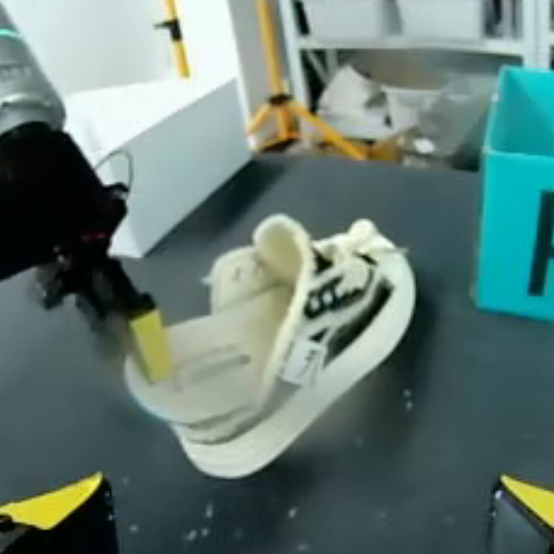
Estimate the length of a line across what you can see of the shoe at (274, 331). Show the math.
Real span ~ 13.5 cm
Endpoints: (215, 265), (335, 399)
Apparent span = sqrt((335 - 215)**2 + (399 - 265)**2) = 180 px
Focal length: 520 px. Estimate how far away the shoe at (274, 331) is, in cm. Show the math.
Depth = focal length * real span / apparent span = 520 * 13.5 / 180 = 39.0 cm
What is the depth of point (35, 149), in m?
0.287
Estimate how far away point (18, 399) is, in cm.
44.1
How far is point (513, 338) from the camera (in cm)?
42.0
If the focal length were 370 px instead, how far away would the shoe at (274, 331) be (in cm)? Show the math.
Depth = focal length * real span / apparent span = 370 * 13.5 / 180 = 27.8 cm
